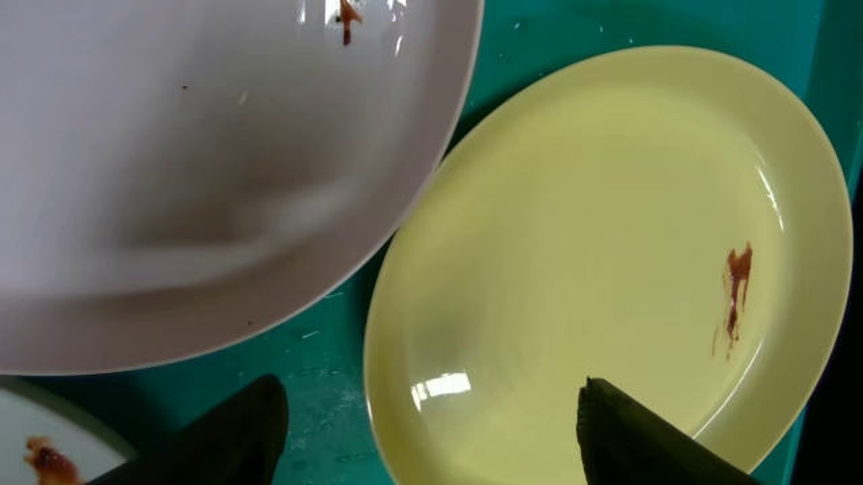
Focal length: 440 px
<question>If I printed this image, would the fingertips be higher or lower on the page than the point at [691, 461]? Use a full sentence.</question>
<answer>The fingertips are higher in the image.</answer>
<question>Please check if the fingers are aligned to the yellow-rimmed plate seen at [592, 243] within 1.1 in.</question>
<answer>no</answer>
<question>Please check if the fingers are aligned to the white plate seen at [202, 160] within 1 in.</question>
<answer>no</answer>
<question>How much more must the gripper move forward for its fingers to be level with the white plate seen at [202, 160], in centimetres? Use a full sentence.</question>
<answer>To be level with the white plate seen at [202, 160], the gripper must still advance 4.7 cm.</answer>
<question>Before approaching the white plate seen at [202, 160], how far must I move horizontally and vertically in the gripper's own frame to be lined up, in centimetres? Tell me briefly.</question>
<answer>It's 6.3 cm to the left and 4.0 cm up.</answer>
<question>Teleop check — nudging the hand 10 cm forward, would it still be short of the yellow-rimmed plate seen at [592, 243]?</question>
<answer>no</answer>
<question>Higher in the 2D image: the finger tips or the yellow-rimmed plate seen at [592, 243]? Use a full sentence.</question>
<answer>The yellow-rimmed plate seen at [592, 243] is higher in the 2D image.</answer>
